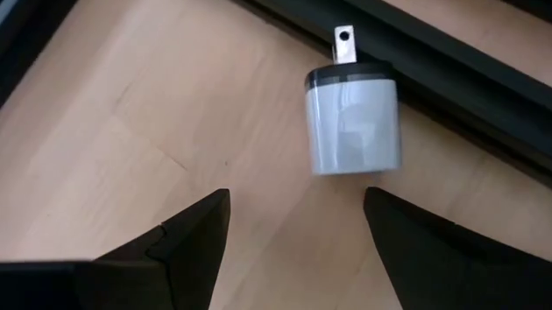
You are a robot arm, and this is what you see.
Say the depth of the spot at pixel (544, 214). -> approximately 9.9 cm
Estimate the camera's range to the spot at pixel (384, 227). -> approximately 9.2 cm
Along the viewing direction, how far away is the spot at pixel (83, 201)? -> approximately 12.9 cm
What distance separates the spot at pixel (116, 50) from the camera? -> approximately 13.5 cm
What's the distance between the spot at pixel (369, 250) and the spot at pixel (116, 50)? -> approximately 14.4 cm
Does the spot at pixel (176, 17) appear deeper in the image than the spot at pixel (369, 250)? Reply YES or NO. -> YES
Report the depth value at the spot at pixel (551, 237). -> approximately 9.8 cm
